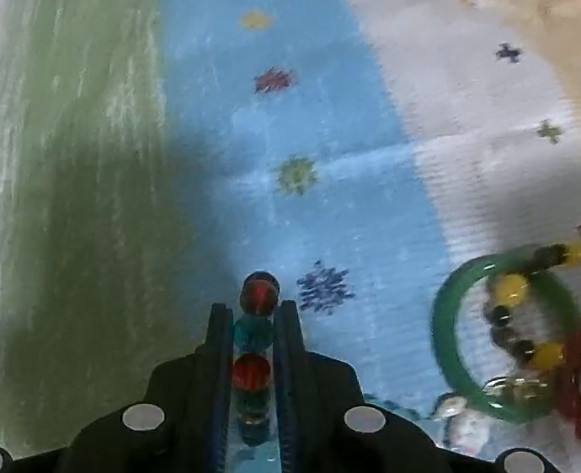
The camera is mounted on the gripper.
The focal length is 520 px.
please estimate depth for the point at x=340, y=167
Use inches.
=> 9.6 in.
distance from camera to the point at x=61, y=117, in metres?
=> 0.248 m.
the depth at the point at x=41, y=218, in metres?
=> 0.220 m.
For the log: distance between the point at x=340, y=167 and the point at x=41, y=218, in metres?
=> 0.143 m.
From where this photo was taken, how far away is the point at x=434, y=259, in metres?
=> 0.222 m.
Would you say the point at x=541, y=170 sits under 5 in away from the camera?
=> No.
